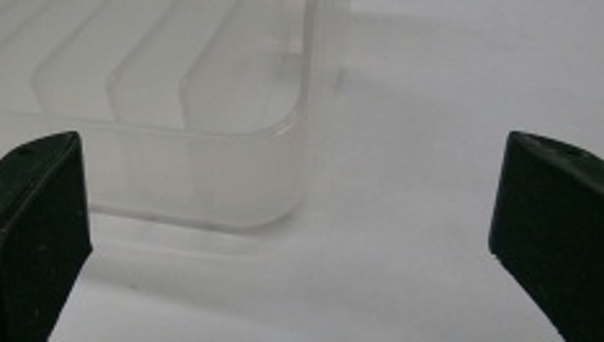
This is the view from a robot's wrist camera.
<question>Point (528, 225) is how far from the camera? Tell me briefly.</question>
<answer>Seen from the camera, point (528, 225) lies at a depth of 9.7 cm.</answer>
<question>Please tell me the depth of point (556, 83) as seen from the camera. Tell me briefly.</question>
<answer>Looking through the camera, point (556, 83) is about 26.5 cm away.</answer>
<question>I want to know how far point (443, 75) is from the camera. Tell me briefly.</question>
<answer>The range from the camera to point (443, 75) is 27.4 cm.</answer>
